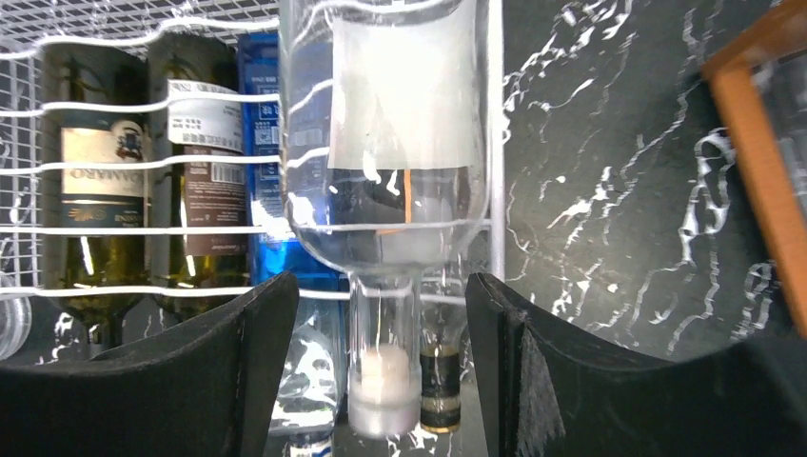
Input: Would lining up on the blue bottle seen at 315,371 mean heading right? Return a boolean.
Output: false
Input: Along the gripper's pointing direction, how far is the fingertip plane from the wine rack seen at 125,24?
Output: 32 cm
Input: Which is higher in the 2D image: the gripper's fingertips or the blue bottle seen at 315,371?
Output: the gripper's fingertips
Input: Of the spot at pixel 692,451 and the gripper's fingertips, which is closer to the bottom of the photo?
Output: the spot at pixel 692,451
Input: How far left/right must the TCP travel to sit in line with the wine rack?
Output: left by 25 cm
